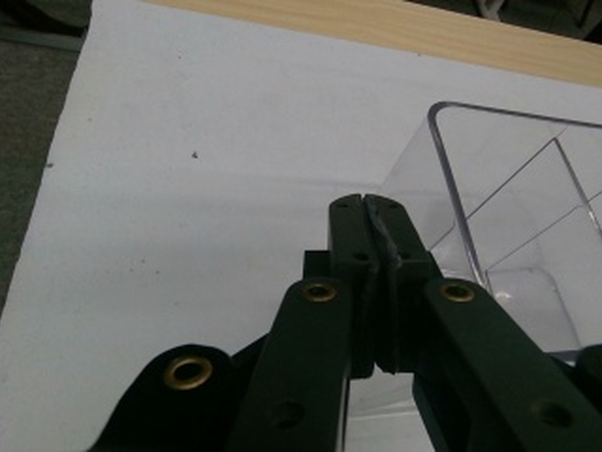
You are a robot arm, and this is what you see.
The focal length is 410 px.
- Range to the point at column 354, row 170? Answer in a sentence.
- From the viewpoint of this photo, the point at column 354, row 170 is 21 cm away.
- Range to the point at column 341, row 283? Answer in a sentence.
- From the viewpoint of this photo, the point at column 341, row 283 is 8 cm away.
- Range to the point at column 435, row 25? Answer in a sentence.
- From the viewpoint of this photo, the point at column 435, row 25 is 34 cm away.
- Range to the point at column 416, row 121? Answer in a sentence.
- From the viewpoint of this photo, the point at column 416, row 121 is 24 cm away.
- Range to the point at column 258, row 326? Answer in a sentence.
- From the viewpoint of this photo, the point at column 258, row 326 is 16 cm away.
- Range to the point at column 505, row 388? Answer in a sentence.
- From the viewpoint of this photo, the point at column 505, row 388 is 5 cm away.
